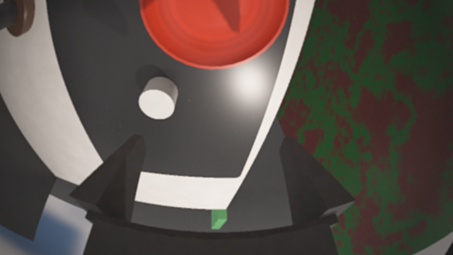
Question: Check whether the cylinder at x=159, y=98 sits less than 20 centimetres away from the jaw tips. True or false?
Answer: True

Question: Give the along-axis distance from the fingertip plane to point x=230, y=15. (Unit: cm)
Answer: It's 9.6 centimetres.

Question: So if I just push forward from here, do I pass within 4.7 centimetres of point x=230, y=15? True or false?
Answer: False

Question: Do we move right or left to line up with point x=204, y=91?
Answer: Pretty sure it's left.

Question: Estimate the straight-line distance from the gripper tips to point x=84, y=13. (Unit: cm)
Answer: Around 21.3 centimetres, I'd say.

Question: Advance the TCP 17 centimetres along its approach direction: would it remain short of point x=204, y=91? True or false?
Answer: False

